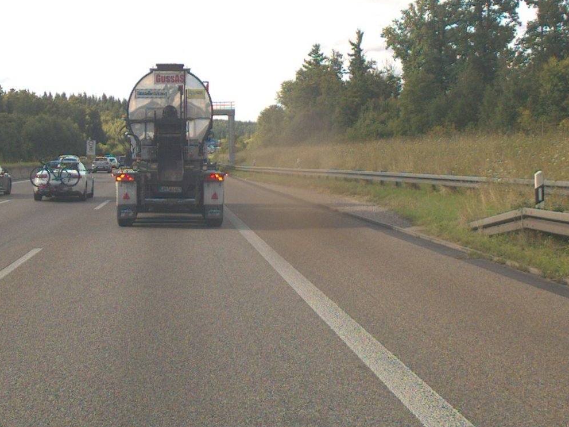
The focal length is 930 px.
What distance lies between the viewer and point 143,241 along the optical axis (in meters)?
17.0

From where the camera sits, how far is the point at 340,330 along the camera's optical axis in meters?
8.56

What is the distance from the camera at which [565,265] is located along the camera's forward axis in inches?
505

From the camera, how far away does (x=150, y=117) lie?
20818 mm

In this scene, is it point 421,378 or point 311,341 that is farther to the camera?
point 311,341

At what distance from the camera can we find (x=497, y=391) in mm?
6428

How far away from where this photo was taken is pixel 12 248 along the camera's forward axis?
15.5 m

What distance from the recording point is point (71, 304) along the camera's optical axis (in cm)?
976

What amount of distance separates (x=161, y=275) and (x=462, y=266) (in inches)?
174

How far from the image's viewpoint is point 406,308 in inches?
386

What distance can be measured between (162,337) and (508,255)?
8064 mm

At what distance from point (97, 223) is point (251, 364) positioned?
49.3 feet

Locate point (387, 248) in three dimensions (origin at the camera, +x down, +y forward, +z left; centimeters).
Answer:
(57, 1637, -176)

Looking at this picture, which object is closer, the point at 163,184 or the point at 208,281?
the point at 208,281

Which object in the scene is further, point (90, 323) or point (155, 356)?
point (90, 323)

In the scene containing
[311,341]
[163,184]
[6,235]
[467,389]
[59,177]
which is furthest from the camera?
[59,177]

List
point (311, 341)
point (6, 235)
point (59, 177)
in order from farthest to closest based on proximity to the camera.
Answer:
point (59, 177)
point (6, 235)
point (311, 341)

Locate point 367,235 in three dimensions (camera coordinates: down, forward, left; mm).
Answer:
(415, 18665, -1618)

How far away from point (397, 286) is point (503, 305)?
1619mm

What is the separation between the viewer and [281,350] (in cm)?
766

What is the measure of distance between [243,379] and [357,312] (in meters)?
3.19

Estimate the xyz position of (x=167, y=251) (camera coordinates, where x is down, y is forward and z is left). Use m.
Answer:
(0.60, 15.36, 1.95)

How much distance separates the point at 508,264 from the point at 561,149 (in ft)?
46.1
